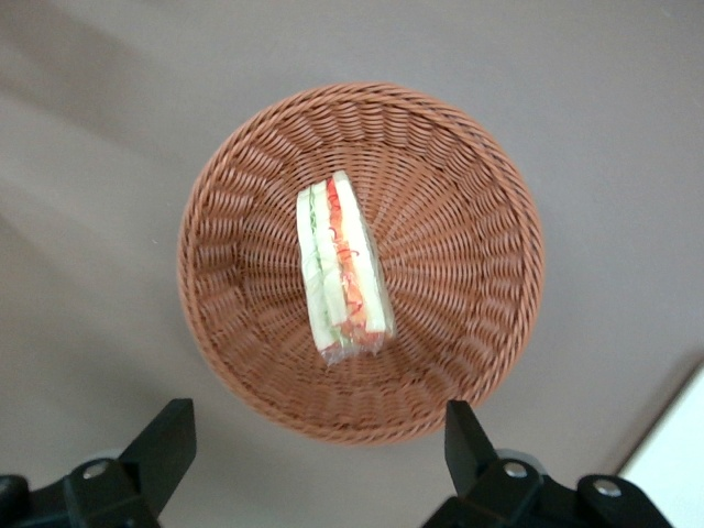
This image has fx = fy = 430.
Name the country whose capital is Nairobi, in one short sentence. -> Nairobi is the capital of Kenya.
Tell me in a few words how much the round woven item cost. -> Can't tell from the photo.
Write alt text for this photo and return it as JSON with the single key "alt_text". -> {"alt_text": "A wrapped sandwich in a round brown wicker basket on a grey surface, seen from above with black gripper fingers at the bottom edge."}
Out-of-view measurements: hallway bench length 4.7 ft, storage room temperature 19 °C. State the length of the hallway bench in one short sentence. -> The hallway bench is 4.7 ft long.
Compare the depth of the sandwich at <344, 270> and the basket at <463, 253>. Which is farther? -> basket
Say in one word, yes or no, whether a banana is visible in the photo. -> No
